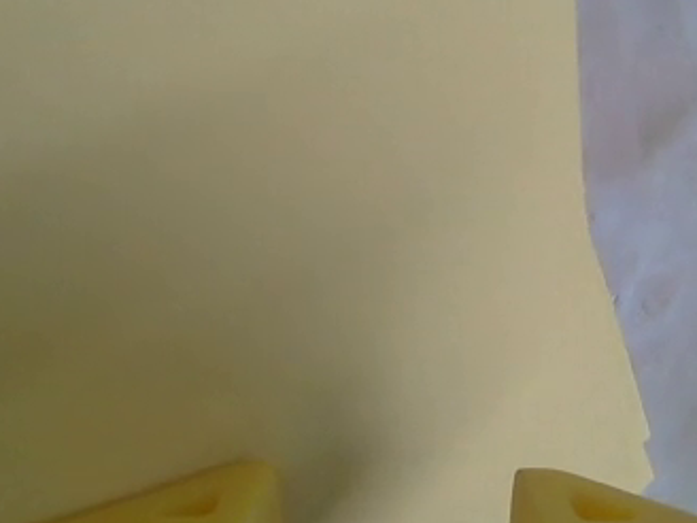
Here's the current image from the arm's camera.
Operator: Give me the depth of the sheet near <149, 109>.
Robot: 3.3 inches
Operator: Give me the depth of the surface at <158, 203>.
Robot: 3.4 inches
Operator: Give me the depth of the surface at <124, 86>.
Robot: 3.2 inches
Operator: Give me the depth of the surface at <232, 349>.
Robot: 3.7 inches
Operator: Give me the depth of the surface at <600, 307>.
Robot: 5.2 inches
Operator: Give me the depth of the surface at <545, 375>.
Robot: 4.9 inches
